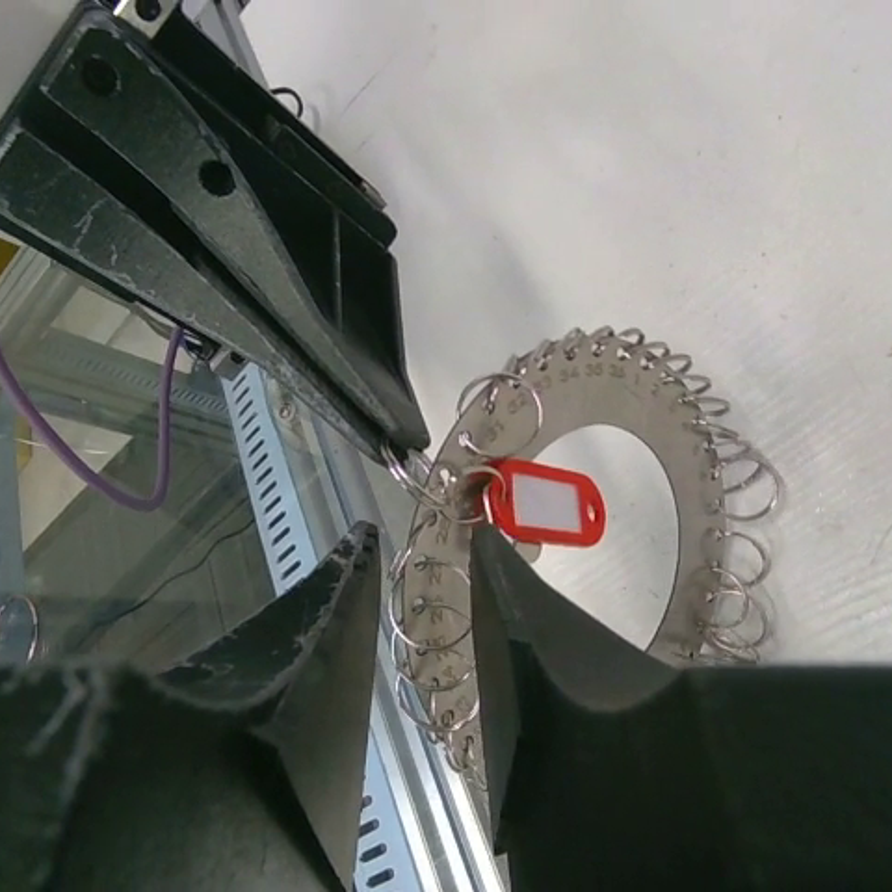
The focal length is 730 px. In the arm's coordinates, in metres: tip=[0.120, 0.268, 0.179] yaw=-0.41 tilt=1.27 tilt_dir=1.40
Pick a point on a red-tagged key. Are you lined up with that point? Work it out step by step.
Red-tagged key: at (547, 506)
Spot straight below the gripper: (692, 602)
Gap right in the image ≈ 0.003 m
Gap up in the image ≈ 0.014 m
Image right, in the arm's axes = (cos(yaw), sin(yaw)) = (cos(-0.41), sin(-0.41)) = (0.917, -0.399)
Image up, in the arm's axes = (-sin(yaw), cos(yaw)) = (0.399, 0.917)
Move = gap right * image right + gap up * image up = 0.003 * (0.917, -0.399) + 0.014 * (0.399, 0.917) = (0.008, 0.012) m
New position = tip + move = (0.120, 0.268) + (0.008, 0.012) = (0.128, 0.280) m
Distance to move = sqrt(0.008^2 + 0.012^2) = 0.014 m
Lined up (within 0.02 m)? 0.014 < 0.02, so yes
